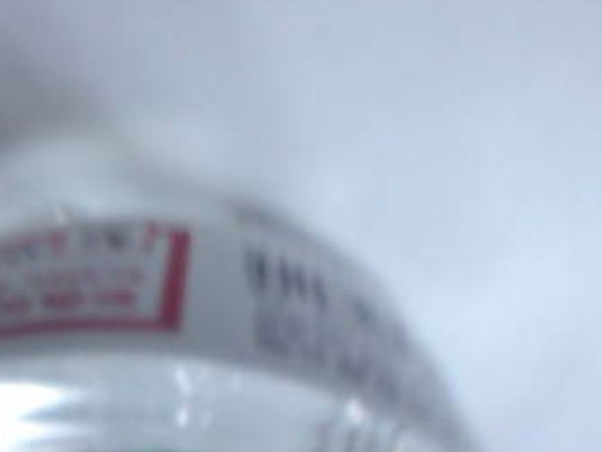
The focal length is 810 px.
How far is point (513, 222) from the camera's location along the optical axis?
11.8cm

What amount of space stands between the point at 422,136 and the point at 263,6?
2.8 centimetres

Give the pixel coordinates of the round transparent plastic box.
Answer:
(165, 429)

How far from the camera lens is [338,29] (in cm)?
10.6

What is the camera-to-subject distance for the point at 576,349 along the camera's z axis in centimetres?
12.7

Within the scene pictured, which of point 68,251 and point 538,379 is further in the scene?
point 538,379

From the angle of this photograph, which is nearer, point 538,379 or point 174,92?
point 174,92

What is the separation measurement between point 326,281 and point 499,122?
0.033 metres

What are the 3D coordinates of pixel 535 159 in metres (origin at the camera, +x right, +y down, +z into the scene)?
(0.033, -0.009, 0.115)

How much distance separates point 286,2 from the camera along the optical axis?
104 millimetres

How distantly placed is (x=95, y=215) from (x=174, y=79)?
0.85 inches

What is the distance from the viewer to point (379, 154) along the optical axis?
4.43 inches

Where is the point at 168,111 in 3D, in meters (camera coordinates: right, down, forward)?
(-0.018, -0.015, 0.108)

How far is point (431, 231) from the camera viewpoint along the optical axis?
11.7 cm

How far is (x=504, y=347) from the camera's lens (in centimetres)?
12.6

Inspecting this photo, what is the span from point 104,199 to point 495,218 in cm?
5.6

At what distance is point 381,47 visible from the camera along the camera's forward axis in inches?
4.22

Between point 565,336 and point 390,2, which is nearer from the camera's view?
point 390,2
